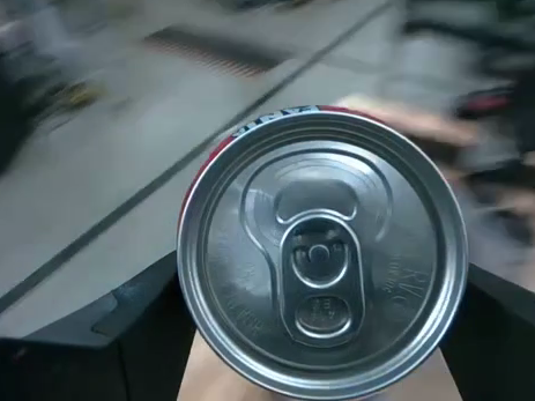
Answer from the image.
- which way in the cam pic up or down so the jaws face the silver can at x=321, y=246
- up
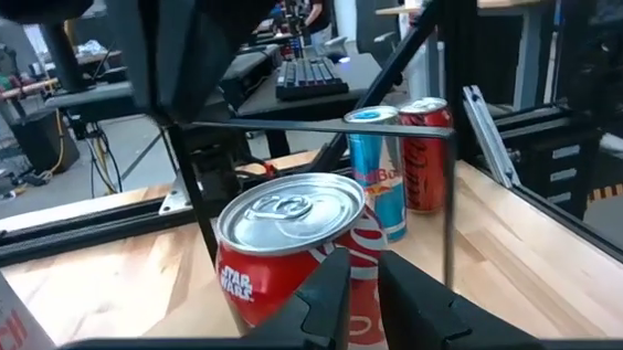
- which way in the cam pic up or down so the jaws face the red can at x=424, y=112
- up
